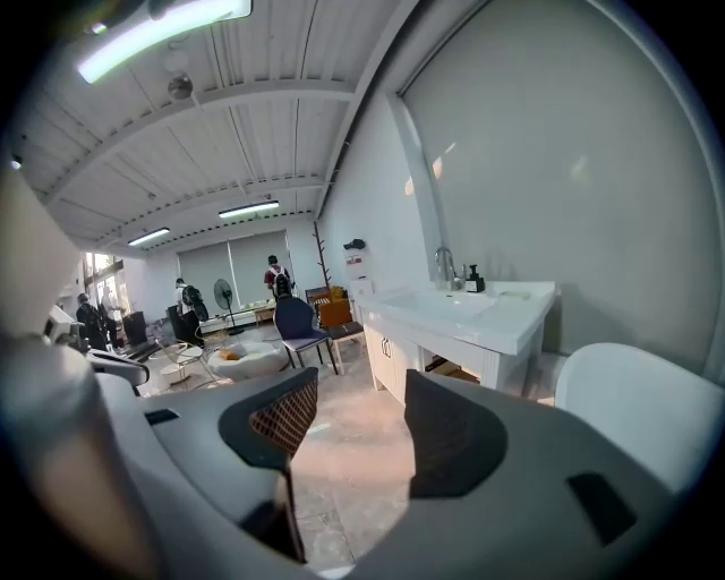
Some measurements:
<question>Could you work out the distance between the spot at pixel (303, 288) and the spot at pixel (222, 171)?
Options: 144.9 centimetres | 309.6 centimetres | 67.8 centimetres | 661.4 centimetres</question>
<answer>309.6 centimetres</answer>
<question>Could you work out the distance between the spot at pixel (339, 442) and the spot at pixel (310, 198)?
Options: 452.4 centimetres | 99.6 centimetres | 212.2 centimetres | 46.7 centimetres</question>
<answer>452.4 centimetres</answer>
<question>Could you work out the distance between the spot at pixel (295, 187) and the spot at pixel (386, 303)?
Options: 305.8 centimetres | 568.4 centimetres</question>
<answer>305.8 centimetres</answer>
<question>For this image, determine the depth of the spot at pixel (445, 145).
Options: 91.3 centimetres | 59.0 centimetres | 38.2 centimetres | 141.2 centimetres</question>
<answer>91.3 centimetres</answer>
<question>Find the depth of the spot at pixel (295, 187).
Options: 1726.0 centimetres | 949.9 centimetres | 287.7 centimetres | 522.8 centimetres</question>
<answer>287.7 centimetres</answer>
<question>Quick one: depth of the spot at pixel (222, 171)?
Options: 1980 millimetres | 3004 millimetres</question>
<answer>1980 millimetres</answer>
